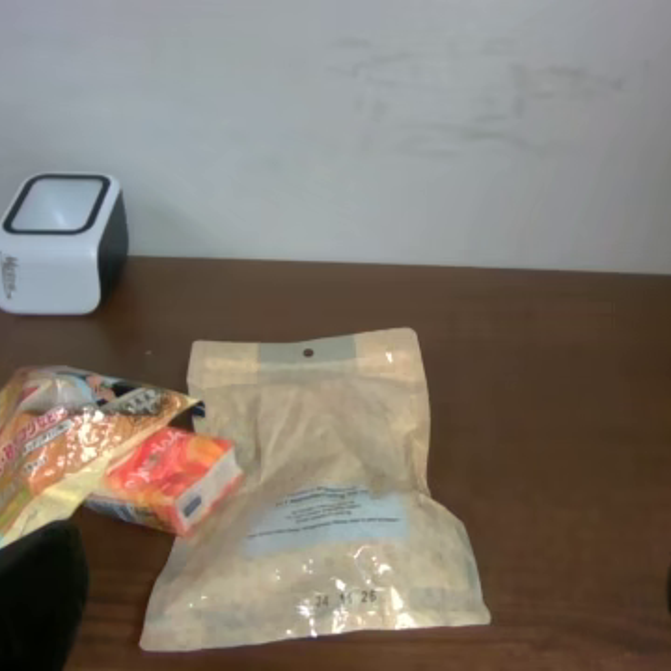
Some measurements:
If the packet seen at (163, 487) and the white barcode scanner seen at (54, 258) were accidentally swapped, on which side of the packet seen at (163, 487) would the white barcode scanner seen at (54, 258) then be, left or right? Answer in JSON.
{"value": "right"}

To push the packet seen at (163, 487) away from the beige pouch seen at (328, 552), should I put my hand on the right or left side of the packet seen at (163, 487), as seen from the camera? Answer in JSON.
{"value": "right"}

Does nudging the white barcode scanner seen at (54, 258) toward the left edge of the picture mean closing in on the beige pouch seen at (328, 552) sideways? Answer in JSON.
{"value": "no"}

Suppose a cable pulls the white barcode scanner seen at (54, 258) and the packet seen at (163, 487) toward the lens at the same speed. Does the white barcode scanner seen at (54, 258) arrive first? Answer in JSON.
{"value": "no"}

